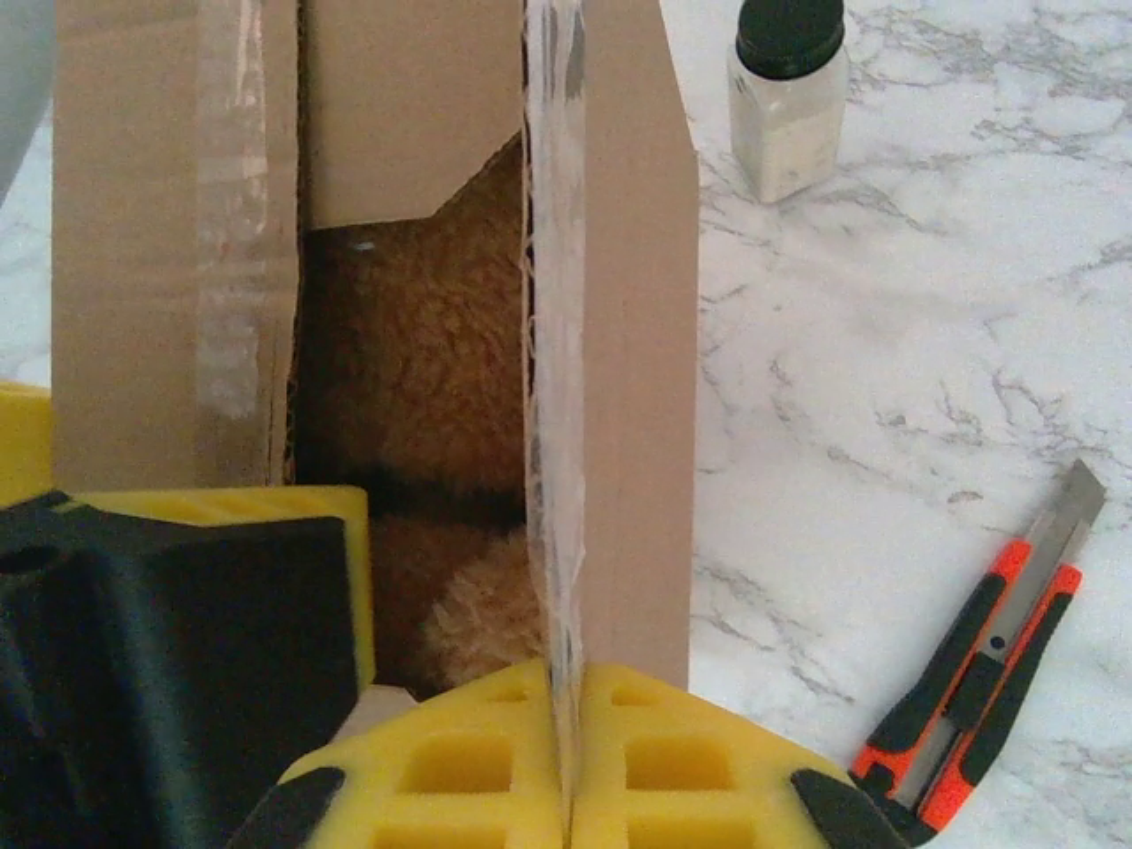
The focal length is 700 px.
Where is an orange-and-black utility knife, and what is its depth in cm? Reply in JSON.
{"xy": [982, 655], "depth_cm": 28.9}
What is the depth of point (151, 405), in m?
0.152
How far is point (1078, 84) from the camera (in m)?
0.352
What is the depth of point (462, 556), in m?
0.153
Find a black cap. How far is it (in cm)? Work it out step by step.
Location: (791, 32)
Opposite edges: (736, 40), (842, 40)
Apparent span = 842 - 736 = 106 px
True span ≈ 4.2 cm
Distance = focal length × true span / apparent span = 700 × 4.2 / 106 = 27.7 cm
